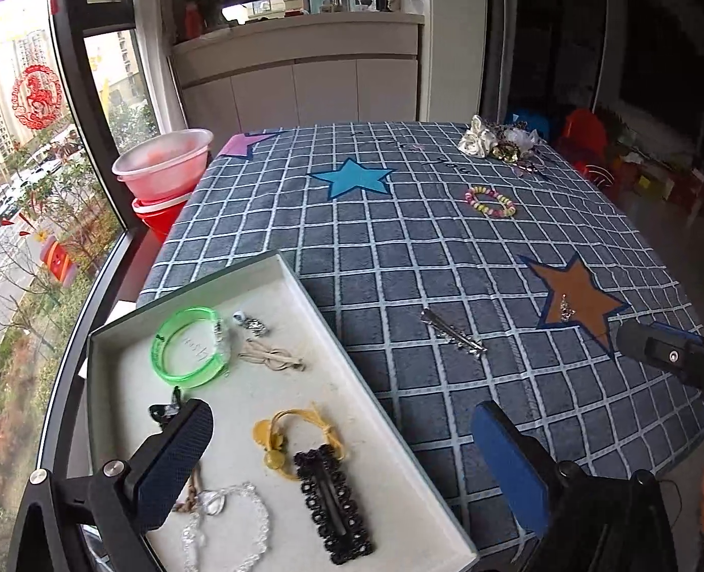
Relative to the camera, the white tray at (369, 397) sits at a depth of 18.5 cm.
From the lens, the point at (452, 212) is about 37.9 cm away.
From the white tray at (369, 397) to the point at (241, 107) it is 151.4 cm.
The actual distance between the point at (452, 212) and the point at (382, 304) is close to 18.0 cm.
The image puts the point at (340, 164) at a depth of 47.9 cm.
The direct distance between the point at (329, 120) and the point at (431, 559) works out to 159.3 cm.
